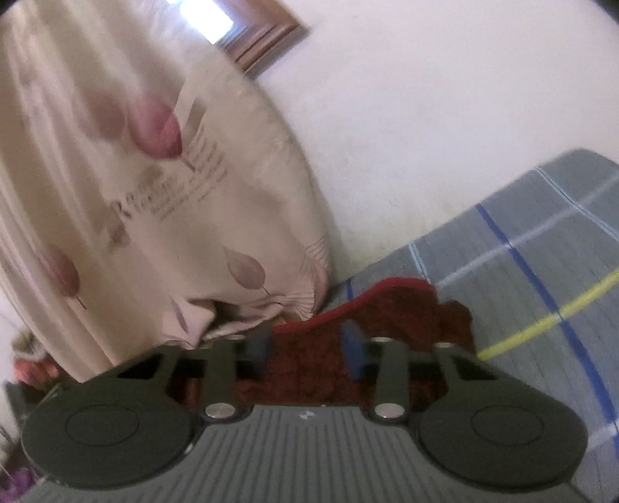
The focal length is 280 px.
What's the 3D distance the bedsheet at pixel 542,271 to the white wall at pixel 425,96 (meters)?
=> 0.242m
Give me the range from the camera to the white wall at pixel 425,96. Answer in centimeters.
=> 29.5cm
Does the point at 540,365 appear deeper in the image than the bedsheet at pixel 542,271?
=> No
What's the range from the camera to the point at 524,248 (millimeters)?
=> 235mm
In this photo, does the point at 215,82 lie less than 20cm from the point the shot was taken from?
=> No
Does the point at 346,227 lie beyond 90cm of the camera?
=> No
